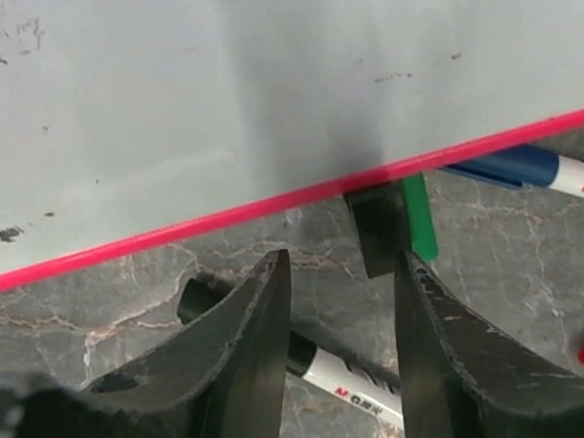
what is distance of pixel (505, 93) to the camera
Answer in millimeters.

Somewhere near 137mm.

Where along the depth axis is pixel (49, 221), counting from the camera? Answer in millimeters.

I'd say 147mm.

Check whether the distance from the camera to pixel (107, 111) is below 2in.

No

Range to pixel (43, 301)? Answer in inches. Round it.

Around 7in.

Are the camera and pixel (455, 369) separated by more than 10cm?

No

